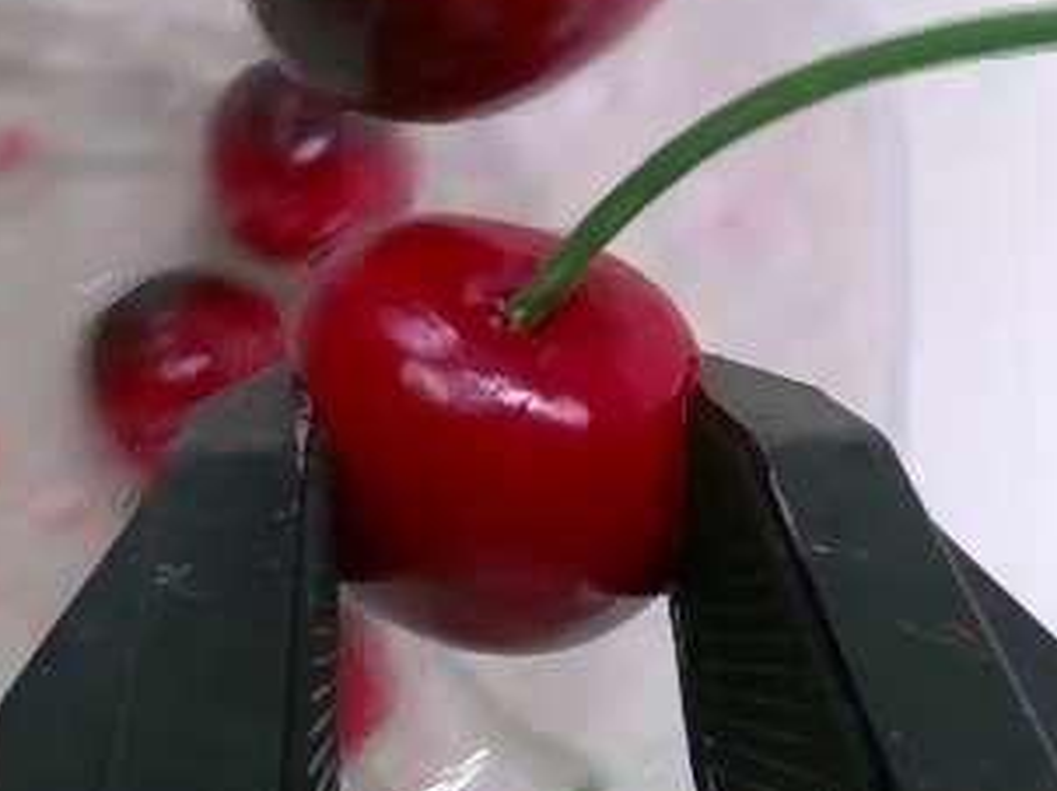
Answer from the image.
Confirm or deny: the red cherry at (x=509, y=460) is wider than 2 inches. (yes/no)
No

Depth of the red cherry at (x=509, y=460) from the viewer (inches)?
About 3.3 inches from the camera.

